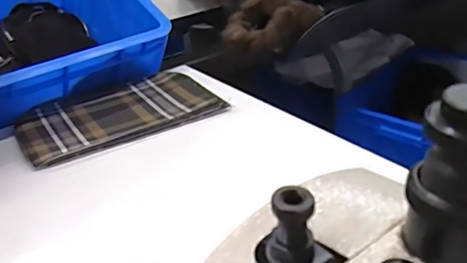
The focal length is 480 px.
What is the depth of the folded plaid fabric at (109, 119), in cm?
65.7
